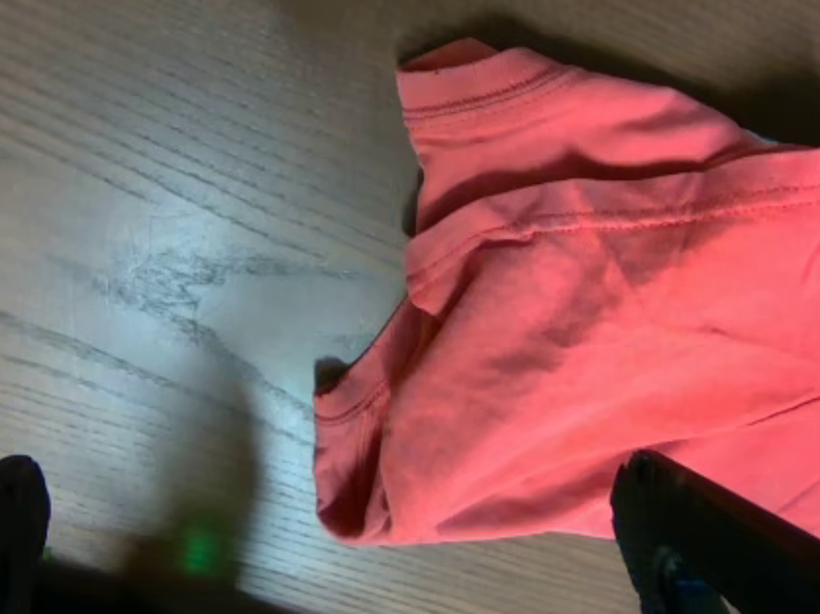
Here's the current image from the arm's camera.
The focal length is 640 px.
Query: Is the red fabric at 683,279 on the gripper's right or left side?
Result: I'm going with right.
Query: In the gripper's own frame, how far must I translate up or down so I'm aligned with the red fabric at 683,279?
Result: It's 4.0 cm down in the gripper's frame.
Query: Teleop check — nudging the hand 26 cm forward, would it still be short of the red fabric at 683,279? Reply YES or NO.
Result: NO
